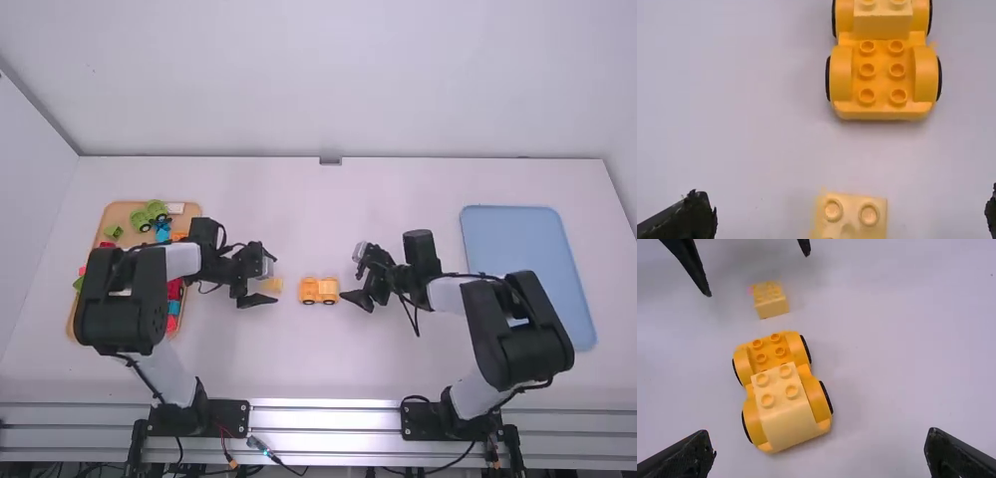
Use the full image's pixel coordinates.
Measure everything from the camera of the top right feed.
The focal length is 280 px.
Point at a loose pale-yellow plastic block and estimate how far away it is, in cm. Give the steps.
Position in the image: (850, 237)
Endpoints: (812, 233), (885, 237)
Apparent size = √((885 - 812)² + (237 - 233)²) = 73 px
Physical size ≈ 3.1 cm
Distance = focal length · physical size / apparent size = 280 · 3.1 / 73 = 11.9 cm
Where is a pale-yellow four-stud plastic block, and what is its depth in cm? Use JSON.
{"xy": [882, 24], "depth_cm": 15.2}
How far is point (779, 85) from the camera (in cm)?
17.8
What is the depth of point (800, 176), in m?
0.150
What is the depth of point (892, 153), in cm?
15.2
